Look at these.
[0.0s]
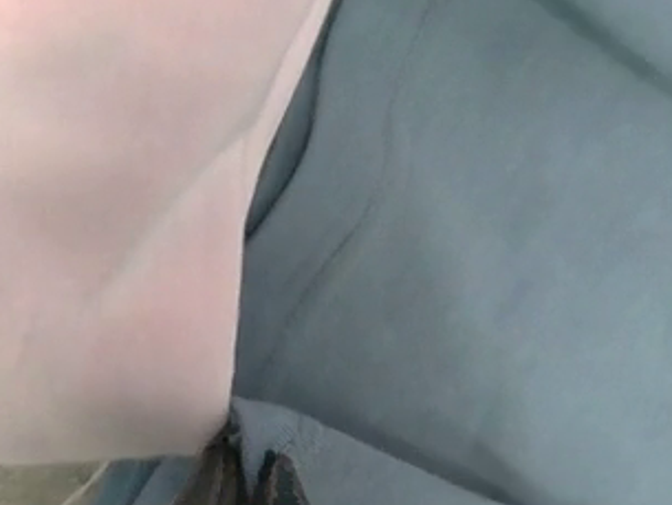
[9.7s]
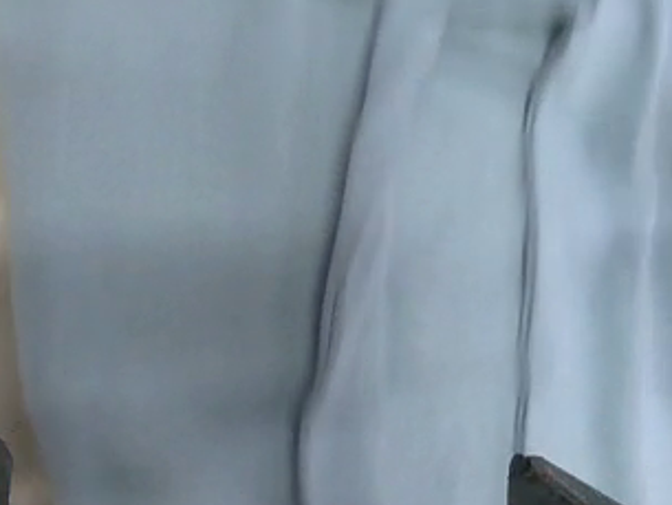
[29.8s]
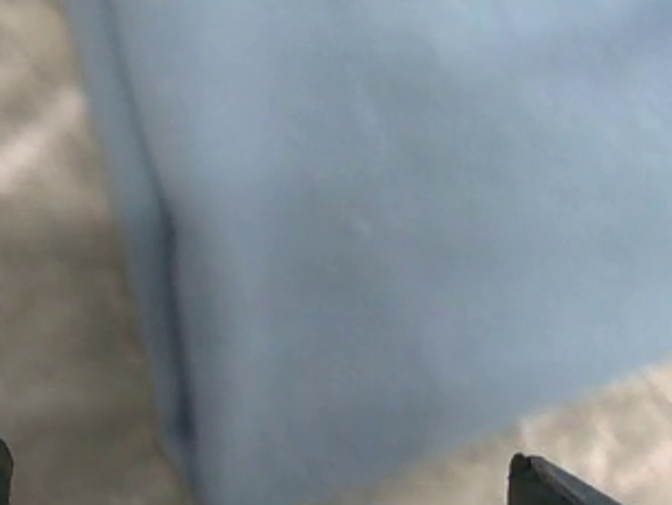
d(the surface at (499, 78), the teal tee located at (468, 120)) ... 1.4 centimeters
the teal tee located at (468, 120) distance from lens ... 21.3 centimeters
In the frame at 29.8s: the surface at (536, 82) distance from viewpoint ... 22.4 centimeters
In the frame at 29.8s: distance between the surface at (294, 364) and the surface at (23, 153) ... 7.1 centimeters
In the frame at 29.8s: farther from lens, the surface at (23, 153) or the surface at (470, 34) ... the surface at (470, 34)
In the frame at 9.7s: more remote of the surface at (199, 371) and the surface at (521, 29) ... the surface at (521, 29)
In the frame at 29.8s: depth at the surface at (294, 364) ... 18.9 centimeters
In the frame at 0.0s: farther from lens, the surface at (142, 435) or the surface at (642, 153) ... the surface at (642, 153)
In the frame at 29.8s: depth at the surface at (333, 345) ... 19.5 centimeters
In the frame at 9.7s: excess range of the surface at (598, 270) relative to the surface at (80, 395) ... 9.4 centimeters
